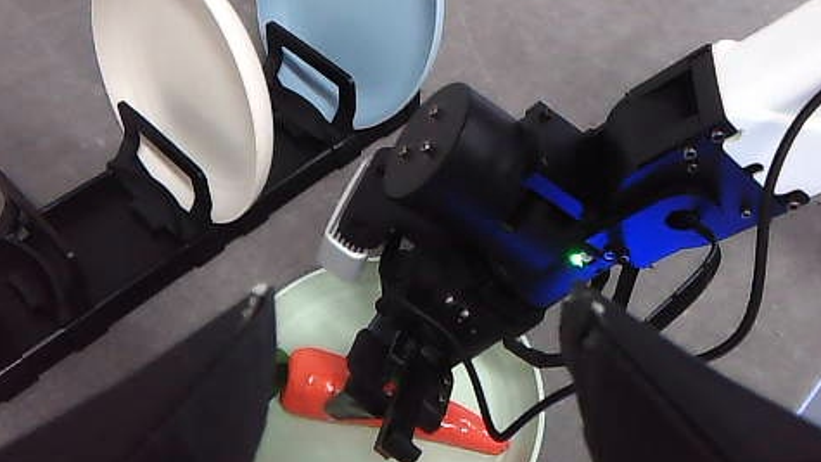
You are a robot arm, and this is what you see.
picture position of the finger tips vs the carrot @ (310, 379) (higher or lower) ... higher
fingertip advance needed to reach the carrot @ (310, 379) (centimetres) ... 29.2
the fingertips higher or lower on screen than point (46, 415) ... higher
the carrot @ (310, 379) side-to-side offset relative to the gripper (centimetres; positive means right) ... -6.9
